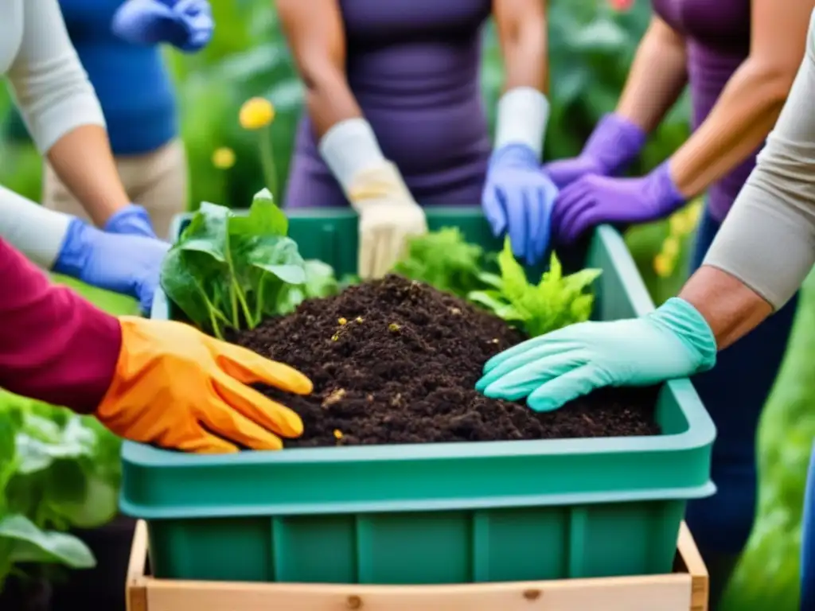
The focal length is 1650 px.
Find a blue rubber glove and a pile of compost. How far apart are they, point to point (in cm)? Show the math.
Blue rubber glove: at (602, 358), depth ≈ 162.4 cm
Pile of compost: at (418, 373), depth ≈ 164.2 cm
Offset in the image plane ≈ 18.2 cm
Depth offset = 164.2 - 162.4 = 1.8 cm
Distance = √(offset in the image plane² + depth offset²) = √(18.2² + 1.8²) = 18.3 cm
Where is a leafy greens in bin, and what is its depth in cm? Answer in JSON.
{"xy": [241, 267], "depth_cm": 178.5}
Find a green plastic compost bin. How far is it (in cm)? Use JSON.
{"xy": [431, 481], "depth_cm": 146.5}
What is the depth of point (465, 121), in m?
2.284
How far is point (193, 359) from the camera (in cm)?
154.8
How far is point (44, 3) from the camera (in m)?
1.950
